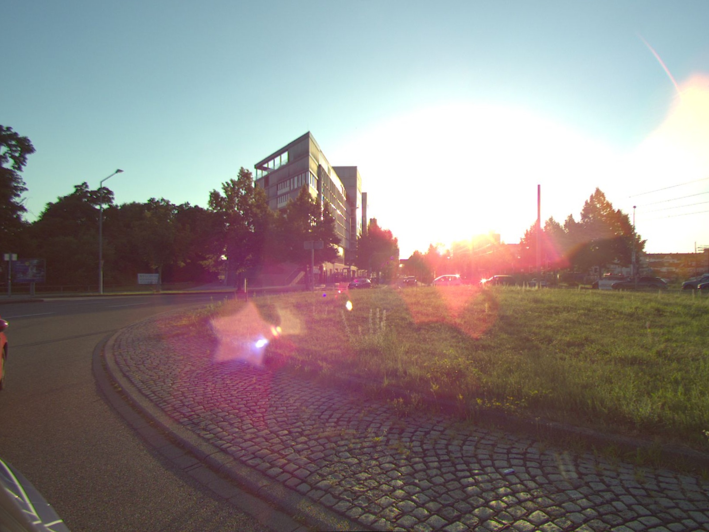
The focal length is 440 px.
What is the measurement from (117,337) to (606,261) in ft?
235

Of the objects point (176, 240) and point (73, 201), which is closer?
point (176, 240)

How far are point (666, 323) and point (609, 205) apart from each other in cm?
6819

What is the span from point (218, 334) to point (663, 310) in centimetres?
1135

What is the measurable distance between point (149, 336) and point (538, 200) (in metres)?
33.5

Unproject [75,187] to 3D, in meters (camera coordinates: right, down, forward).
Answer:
(-42.67, -11.67, 69.04)

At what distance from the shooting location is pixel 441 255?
7907 cm

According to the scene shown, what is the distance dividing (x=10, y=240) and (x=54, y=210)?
2301 cm

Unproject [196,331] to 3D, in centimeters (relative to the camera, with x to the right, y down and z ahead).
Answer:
(-369, 148, 1046)

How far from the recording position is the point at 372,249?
261 ft

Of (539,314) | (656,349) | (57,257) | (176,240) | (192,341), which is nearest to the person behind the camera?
(656,349)

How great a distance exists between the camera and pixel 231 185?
159 feet

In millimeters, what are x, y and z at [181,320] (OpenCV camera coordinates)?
(-5296, 1606, 13703)

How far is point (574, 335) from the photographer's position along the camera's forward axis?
722 centimetres

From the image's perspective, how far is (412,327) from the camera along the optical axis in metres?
9.62

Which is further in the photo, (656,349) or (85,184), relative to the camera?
(85,184)

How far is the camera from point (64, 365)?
731cm

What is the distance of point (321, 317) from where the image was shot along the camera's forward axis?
11213mm

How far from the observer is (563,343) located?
23.2 ft

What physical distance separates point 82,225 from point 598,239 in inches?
2934

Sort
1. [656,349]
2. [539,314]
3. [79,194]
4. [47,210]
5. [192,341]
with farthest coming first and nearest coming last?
[79,194] → [47,210] → [539,314] → [192,341] → [656,349]

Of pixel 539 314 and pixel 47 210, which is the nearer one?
pixel 539 314

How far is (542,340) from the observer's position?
736 centimetres
